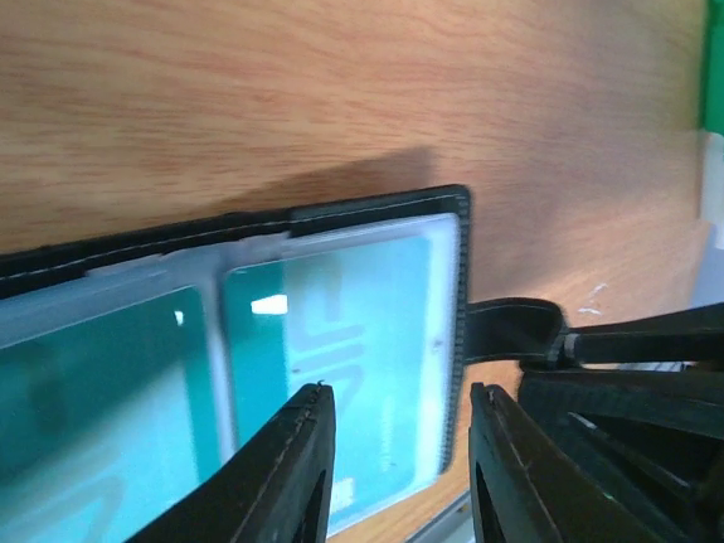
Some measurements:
Is the fingertip distance to the teal card at (107, 417) shorter than 40 millimeters?
[A] No
[B] Yes
A
